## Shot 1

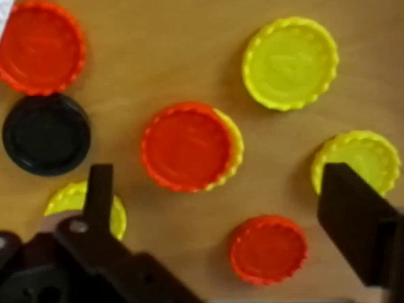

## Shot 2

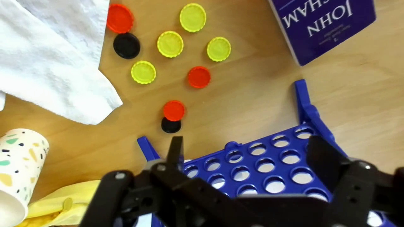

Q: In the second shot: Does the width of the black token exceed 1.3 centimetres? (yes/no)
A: yes
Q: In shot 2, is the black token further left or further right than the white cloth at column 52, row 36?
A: right
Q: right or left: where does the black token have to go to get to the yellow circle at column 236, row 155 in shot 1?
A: right
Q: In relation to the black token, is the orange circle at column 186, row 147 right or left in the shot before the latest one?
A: right
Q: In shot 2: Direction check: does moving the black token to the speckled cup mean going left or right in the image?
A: left
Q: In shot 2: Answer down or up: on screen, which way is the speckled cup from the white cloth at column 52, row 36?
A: down
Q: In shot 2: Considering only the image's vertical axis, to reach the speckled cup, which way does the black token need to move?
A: down
